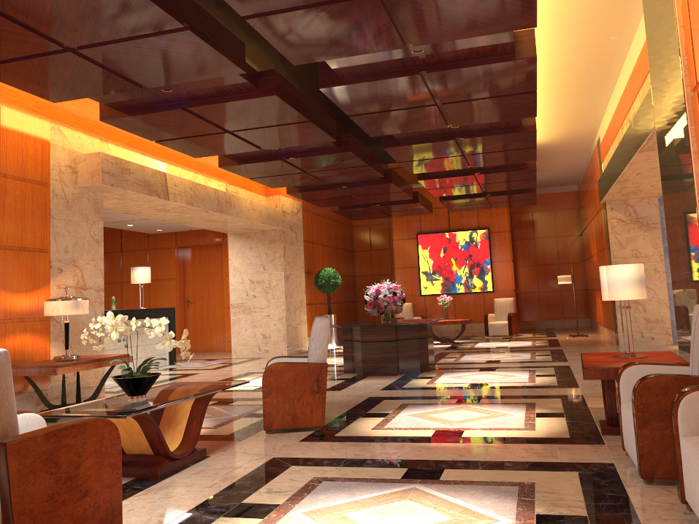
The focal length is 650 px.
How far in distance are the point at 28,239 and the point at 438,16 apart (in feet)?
17.3

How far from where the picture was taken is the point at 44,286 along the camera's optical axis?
7.62 metres

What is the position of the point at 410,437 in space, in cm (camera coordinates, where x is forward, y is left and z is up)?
(517, -48, -138)

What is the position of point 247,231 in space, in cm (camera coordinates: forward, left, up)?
(1429, 224, 67)

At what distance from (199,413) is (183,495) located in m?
1.02

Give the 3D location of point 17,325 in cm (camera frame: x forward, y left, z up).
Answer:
(721, 367, -70)

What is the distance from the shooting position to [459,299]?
17671 millimetres

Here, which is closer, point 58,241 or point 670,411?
point 670,411

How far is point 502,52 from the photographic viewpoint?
6.09 m

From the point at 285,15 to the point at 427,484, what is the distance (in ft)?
11.4

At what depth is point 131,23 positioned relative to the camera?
486cm

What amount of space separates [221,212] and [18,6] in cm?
696

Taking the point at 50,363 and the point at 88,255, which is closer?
the point at 50,363

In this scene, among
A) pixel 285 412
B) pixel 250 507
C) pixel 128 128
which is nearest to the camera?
pixel 250 507

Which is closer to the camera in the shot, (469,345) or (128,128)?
(128,128)

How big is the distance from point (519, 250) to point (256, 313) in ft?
29.3

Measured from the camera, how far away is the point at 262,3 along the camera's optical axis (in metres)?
4.63

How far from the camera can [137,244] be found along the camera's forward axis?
54.5ft

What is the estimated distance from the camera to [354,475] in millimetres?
4143

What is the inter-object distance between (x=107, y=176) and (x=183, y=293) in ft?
27.7

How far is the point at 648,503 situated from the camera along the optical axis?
333 centimetres

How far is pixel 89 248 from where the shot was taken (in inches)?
334

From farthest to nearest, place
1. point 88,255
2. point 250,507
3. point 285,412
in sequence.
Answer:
point 88,255, point 285,412, point 250,507
